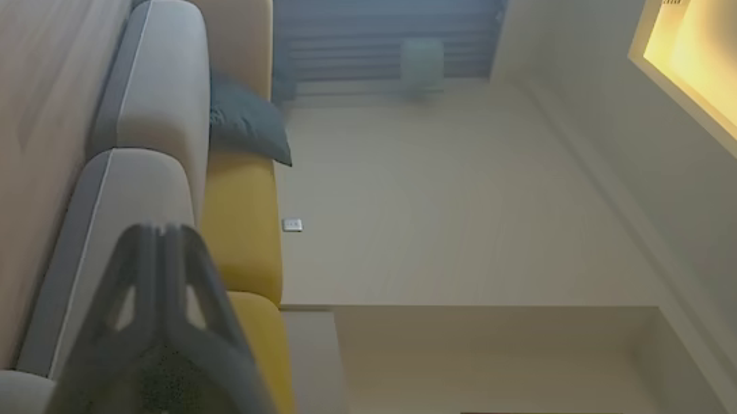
(1) distance from camera to pixel (534, 170)? Use feet.
Solution: roughly 12.4 feet
(2) What's the depth of pixel (486, 207) in this frame? Use feet.
Solution: roughly 11.3 feet
(3) which is nearer, pixel (688, 212) or pixel (33, 296)
Solution: pixel (33, 296)
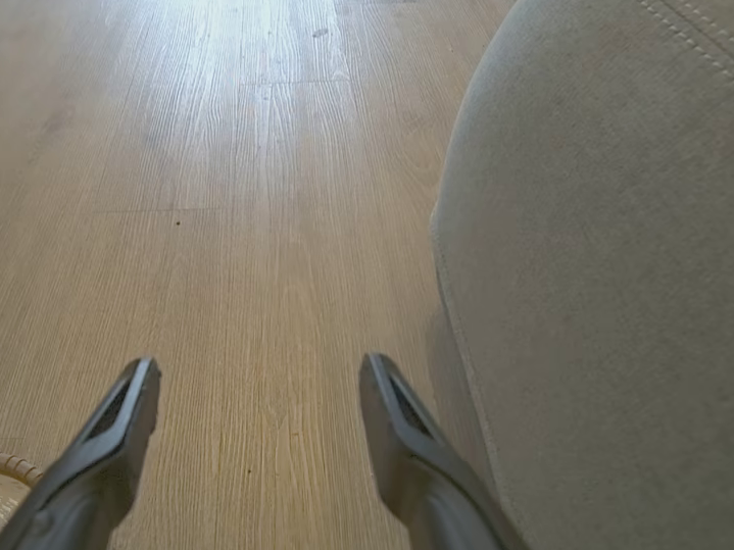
(4) distance from camera to pixel (726, 455)? Use feet.
Solution: roughly 0.6 feet
(5) What's the depth of pixel (698, 205) in this frame? Use feet.
Solution: roughly 0.6 feet
(6) which is nearer, pixel (558, 297) or pixel (227, 56)
Solution: pixel (558, 297)
